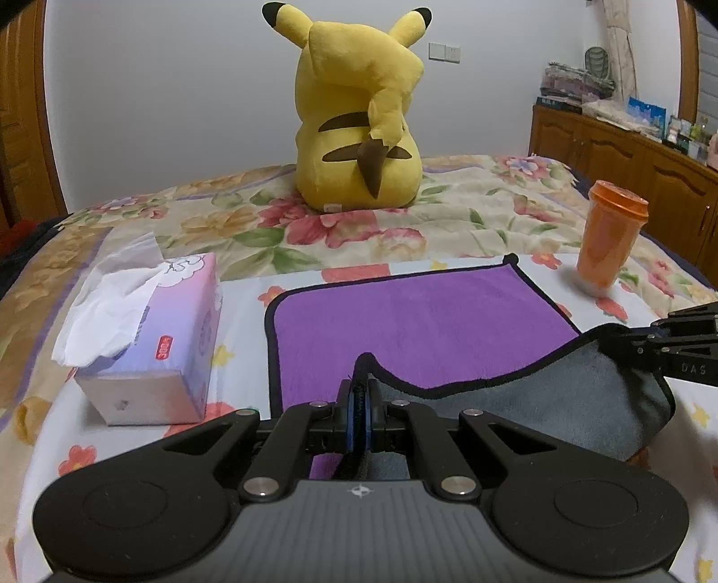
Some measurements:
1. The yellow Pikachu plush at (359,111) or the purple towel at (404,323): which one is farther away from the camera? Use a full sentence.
From the camera's viewpoint, the farther of the yellow Pikachu plush at (359,111) and the purple towel at (404,323) is the yellow Pikachu plush.
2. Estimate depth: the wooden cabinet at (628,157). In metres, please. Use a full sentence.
The camera sees the wooden cabinet at (628,157) at a depth of 0.965 m.
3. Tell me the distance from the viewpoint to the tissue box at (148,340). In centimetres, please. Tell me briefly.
The depth of the tissue box at (148,340) is 18.6 cm.
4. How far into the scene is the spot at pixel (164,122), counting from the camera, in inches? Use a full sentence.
The range from the camera to the spot at pixel (164,122) is 43.9 in.
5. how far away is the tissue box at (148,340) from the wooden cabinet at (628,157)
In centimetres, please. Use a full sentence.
The wooden cabinet at (628,157) and the tissue box at (148,340) sit about 163.2 cm from each other.
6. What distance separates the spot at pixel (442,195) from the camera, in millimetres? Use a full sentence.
The spot at pixel (442,195) is at a depth of 631 mm.
